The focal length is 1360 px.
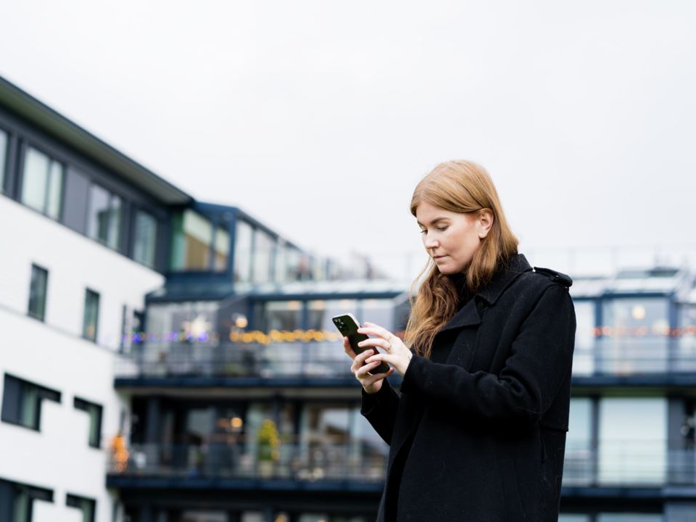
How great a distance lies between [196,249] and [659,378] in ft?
46.2

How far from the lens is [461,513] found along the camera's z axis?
10.0 ft

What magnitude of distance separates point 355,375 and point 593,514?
30.8 meters

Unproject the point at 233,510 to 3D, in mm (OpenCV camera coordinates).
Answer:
(-3035, 6577, 35858)

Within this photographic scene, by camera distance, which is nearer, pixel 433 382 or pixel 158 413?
pixel 433 382

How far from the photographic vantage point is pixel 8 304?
105ft

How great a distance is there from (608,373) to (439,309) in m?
31.4

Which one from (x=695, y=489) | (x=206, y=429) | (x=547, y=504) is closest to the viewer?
(x=547, y=504)

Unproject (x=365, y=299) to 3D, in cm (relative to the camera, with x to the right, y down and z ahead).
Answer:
(48, 103, 3682)

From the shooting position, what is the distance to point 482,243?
10.9 ft

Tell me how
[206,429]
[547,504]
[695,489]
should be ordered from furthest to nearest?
[206,429] > [695,489] > [547,504]

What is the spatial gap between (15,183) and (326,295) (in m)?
9.39

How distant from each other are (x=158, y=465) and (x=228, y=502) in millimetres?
2093

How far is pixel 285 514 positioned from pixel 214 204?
9.63m

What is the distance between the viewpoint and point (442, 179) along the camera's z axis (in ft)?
10.6

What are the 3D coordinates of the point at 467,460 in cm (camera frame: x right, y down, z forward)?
(27, 46, 310)

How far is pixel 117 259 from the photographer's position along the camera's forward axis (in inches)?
1449

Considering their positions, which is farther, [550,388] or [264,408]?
[264,408]

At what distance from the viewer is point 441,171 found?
3261 mm

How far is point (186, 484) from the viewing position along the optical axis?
116ft

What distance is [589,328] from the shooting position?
1374 inches

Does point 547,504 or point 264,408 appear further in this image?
point 264,408

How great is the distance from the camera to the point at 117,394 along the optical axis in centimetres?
3690
